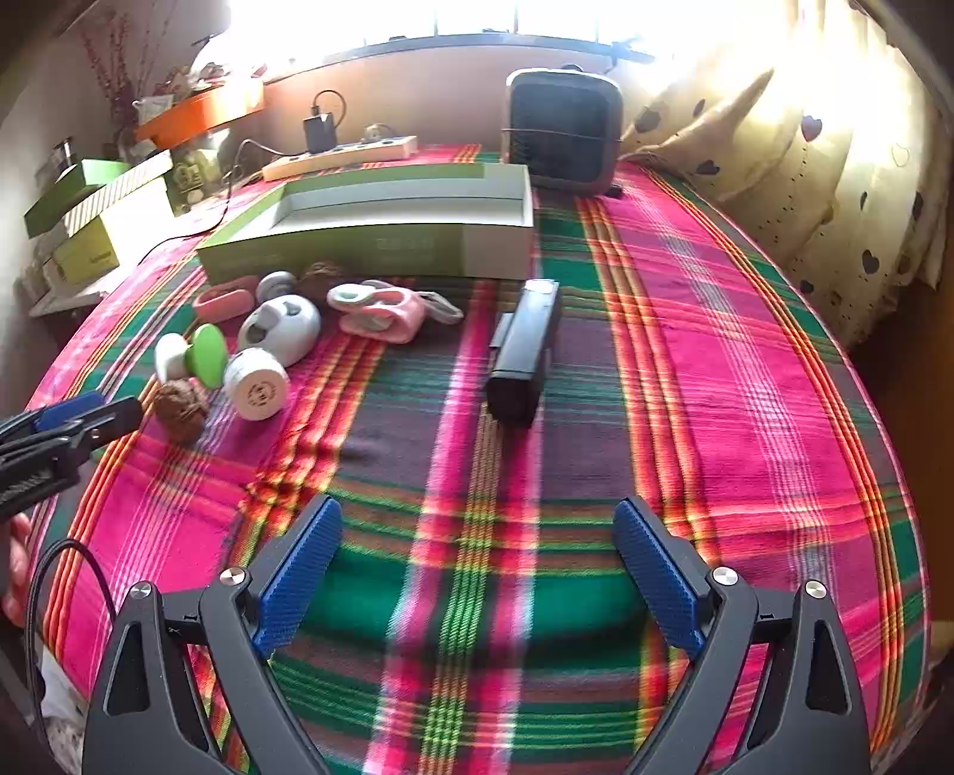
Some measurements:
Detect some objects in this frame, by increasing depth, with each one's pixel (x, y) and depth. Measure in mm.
white cylindrical bottle: [256, 385]; 131 mm
black rectangular device: [522, 341]; 136 mm
white computer mouse: [287, 327]; 160 mm
pink plastic clip: [237, 297]; 185 mm
gray portable heater: [564, 125]; 264 mm
green cardboard box: [474, 220]; 264 mm
black power adapter: [319, 129]; 416 mm
white power strip: [384, 149]; 428 mm

